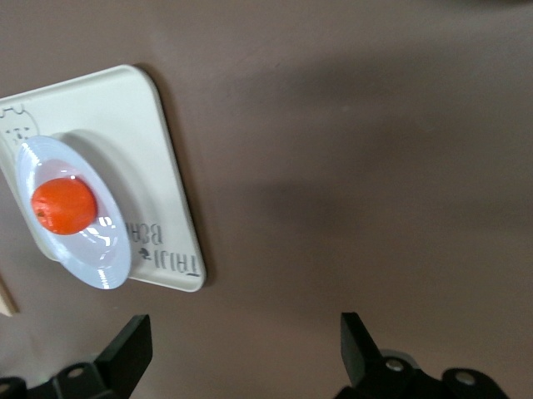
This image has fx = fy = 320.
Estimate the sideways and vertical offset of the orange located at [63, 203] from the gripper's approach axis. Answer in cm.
24.3 cm left and 2.9 cm up
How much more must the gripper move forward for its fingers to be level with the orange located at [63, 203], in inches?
9.6 in
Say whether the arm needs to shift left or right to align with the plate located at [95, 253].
Left
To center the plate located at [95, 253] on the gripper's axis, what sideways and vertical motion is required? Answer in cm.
23.7 cm left and 5.2 cm down
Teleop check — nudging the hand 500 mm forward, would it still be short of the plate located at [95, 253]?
No
